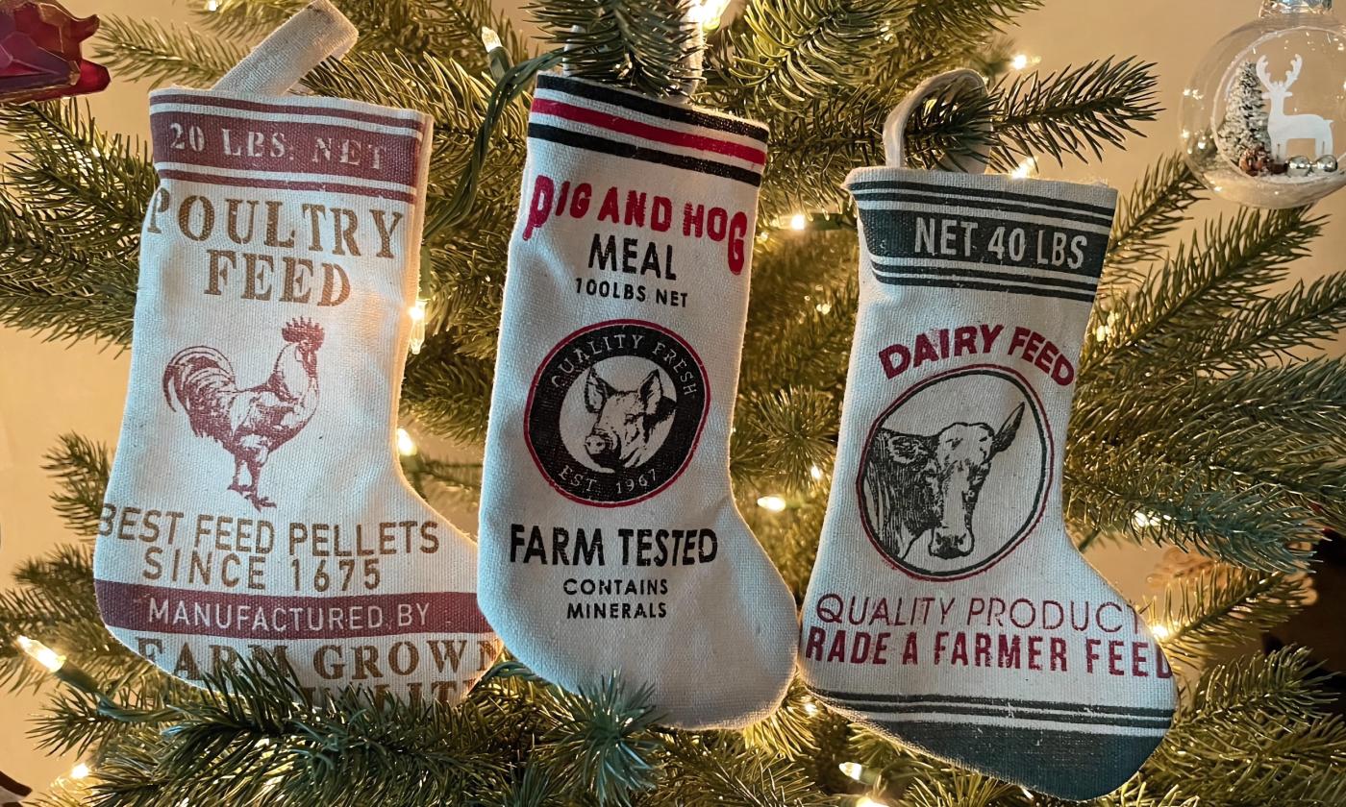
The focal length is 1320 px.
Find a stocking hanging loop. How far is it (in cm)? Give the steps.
Pixel: (921, 97)
Edges: (894, 165), (978, 73)
Size in the image = sqrt((978 - 894)**2 + (165 - 73)**2) = 125 px
Physical size ~ 4.0 cm
Depth = focal length * physical size / size in the image = 1320 * 4.0 / 125 = 42.2 cm
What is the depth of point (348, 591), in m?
0.414
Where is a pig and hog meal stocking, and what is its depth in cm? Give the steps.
Pixel: (630, 409)
Edges: (614, 91), (668, 721)
Size in the image = sqrt((668 - 614)**2 + (721 - 91)**2) = 632 px
Physical size ~ 19.6 cm
Depth = focal length * physical size / size in the image = 1320 * 19.6 / 632 = 40.9 cm
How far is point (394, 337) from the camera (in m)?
0.433
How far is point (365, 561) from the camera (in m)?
0.420
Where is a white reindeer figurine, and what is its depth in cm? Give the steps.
Pixel: (1291, 121)
Edges: (1261, 57), (1312, 158)
Size in the image = sqrt((1312 - 1261)**2 + (158 - 57)**2) = 113 px
Physical size ~ 3.7 cm
Depth = focal length * physical size / size in the image = 1320 * 3.7 / 113 = 43.2 cm
